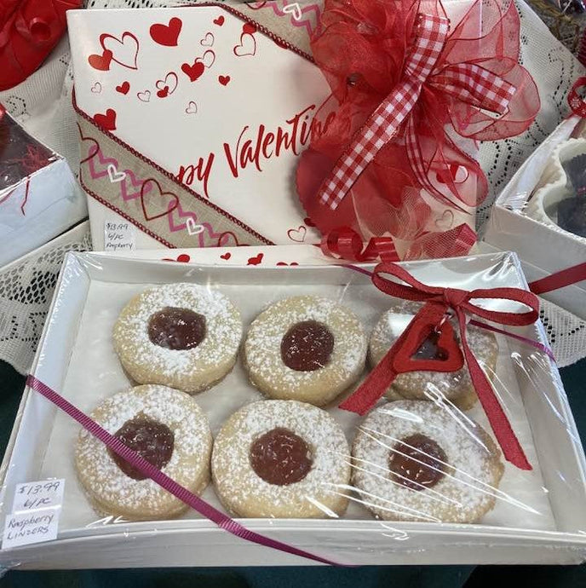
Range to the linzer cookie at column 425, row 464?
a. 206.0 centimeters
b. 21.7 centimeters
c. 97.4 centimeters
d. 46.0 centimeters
d. 46.0 centimeters

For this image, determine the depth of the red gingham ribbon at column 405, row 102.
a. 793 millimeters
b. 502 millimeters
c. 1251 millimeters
b. 502 millimeters

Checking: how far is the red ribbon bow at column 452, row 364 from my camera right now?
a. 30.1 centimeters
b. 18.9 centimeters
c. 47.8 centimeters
c. 47.8 centimeters

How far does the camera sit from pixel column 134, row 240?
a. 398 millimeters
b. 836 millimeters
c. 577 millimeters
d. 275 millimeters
c. 577 millimeters

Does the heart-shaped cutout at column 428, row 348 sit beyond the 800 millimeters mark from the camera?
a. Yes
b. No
b. No

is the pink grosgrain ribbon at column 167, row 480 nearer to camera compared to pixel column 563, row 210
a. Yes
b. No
a. Yes

